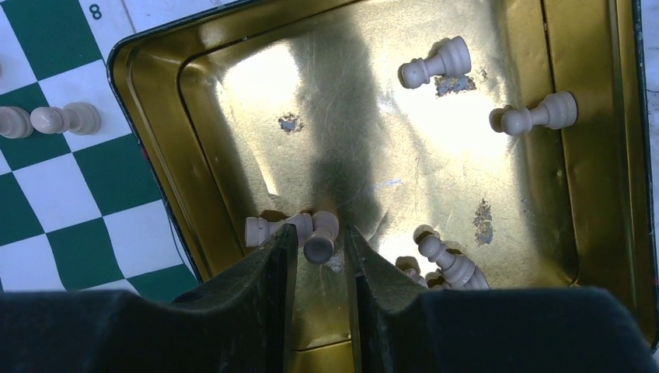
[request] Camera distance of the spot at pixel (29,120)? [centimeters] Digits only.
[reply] 17
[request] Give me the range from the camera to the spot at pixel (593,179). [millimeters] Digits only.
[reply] 144
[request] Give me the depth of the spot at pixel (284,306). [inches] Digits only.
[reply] 4
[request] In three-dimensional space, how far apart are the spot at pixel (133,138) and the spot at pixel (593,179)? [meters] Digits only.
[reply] 0.22
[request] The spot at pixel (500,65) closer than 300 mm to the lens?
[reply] yes
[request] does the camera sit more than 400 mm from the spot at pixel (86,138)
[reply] no
